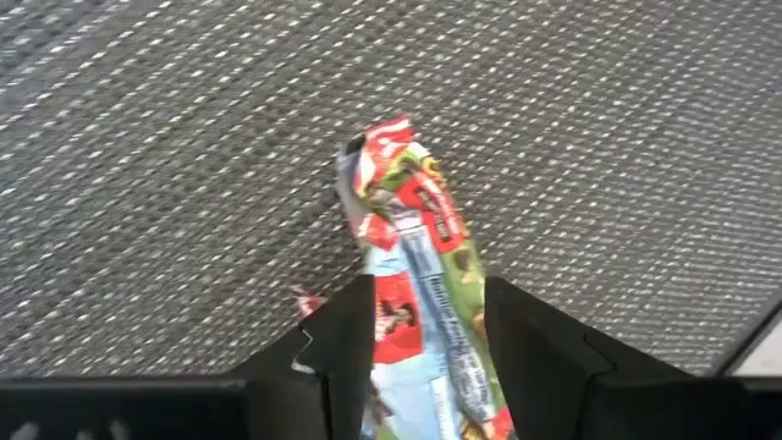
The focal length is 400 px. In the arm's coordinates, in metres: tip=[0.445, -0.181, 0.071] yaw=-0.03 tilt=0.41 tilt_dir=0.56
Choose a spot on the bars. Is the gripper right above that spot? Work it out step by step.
Bars: at (416, 246)
Going straight down, the gripper lands at: (401, 273)
Error right in the picture ≈ 0.009 m
Error up in the picture ≈ 0.007 m
Picture right, in the arm's axes = (cos(yaw), sin(yaw)) = (cos(-0.03), sin(-0.03)) = (1.000, -0.030)
Picture up, in the arm's axes = (-sin(yaw), cos(yaw)) = (0.030, 1.000)
Move = error right × picture right + error up × picture up = 0.009 × (1.000, -0.030) + 0.007 × (0.030, 1.000) = (0.009, 0.007) m
New position = tip + move = (0.445, -0.181) + (0.009, 0.007) = (0.454, -0.174) m
Length of the move = √(0.009² + 0.007²) = 0.011 m
Lined up (within 0.02 m)? 0.011 < 0.02, so yes
